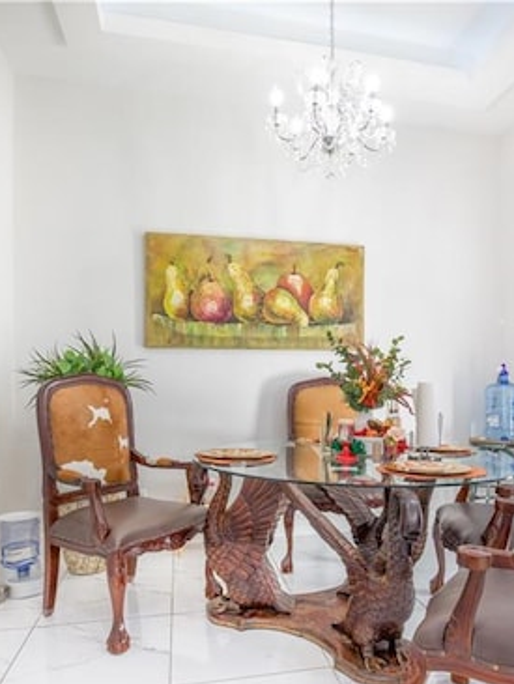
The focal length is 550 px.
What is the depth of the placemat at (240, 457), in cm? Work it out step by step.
Opposite edges: (195, 456), (276, 456)
Physical size ≈ 33.0 cm
Size in the image = 276 - 195 = 81 px
Depth = focal length × physical size / size in the image = 550 × 33.0 / 81 = 224.1 cm
